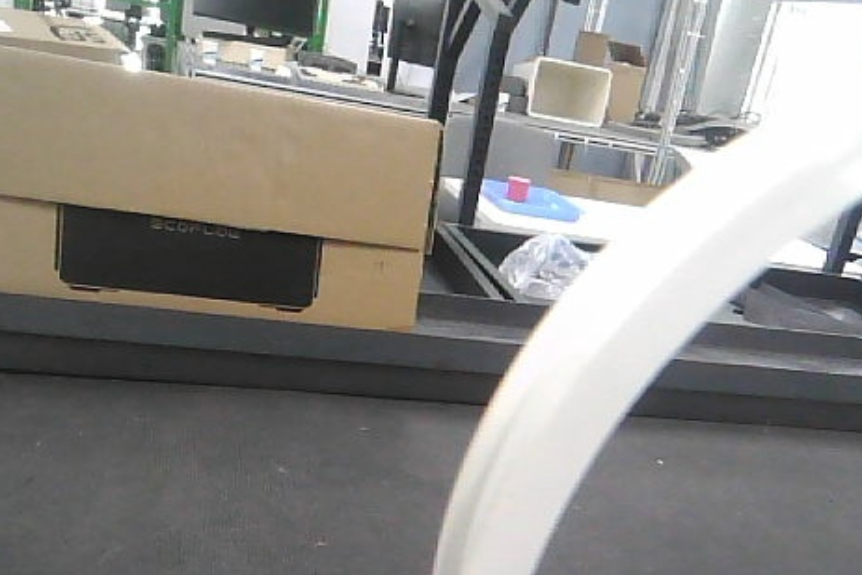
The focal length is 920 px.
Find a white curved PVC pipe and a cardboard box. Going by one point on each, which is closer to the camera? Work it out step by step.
White curved PVC pipe: at (699, 242), depth ≈ 9.0 cm
Cardboard box: at (153, 190), depth ≈ 84.0 cm
Comparison: 9.0 < 84.0
Closer: white curved PVC pipe
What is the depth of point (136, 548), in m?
0.65
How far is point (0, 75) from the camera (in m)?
0.78
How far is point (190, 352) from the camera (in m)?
0.89
